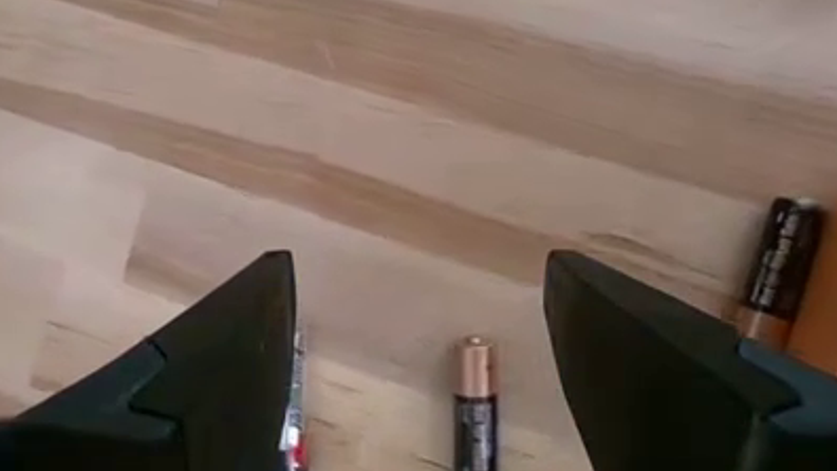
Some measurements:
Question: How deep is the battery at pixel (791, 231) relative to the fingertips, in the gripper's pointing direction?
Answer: About 8.1cm along the axis.

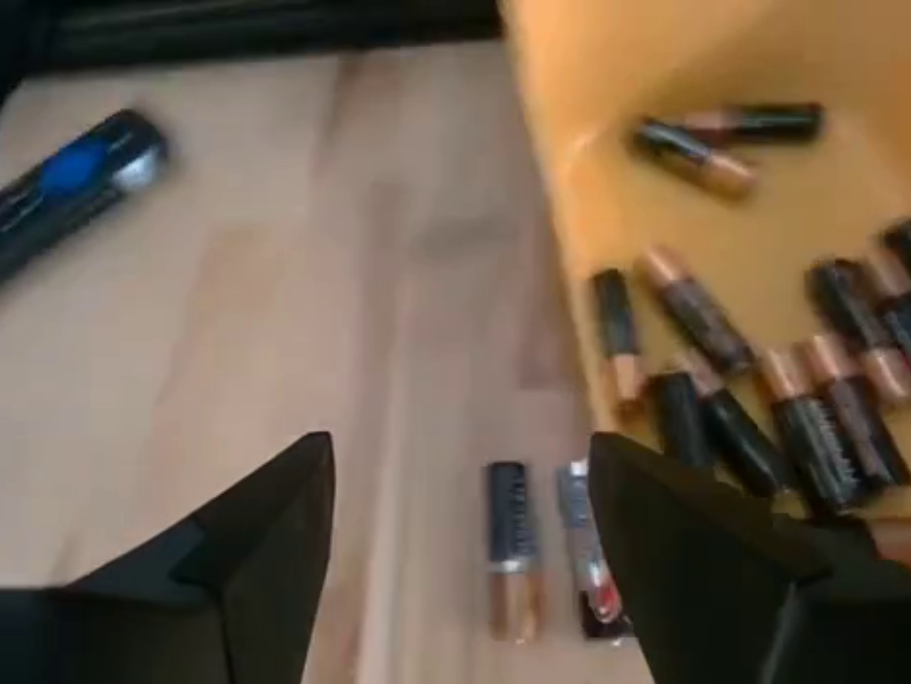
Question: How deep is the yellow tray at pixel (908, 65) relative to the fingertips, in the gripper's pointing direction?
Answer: About 12.9cm along the axis.

